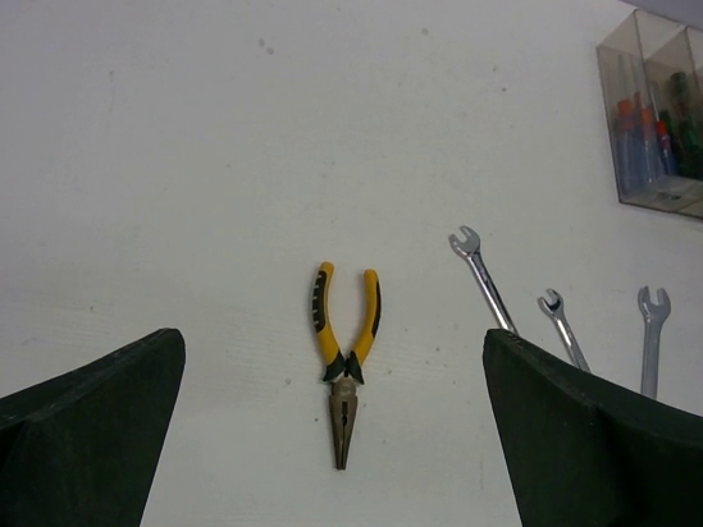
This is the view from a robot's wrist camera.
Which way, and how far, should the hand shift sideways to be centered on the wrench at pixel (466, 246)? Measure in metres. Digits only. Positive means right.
+0.11
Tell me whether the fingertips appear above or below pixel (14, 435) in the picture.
above
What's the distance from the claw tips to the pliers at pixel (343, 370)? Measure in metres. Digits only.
0.24
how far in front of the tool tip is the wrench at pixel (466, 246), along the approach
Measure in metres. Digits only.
0.24
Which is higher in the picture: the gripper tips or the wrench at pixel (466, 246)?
the wrench at pixel (466, 246)
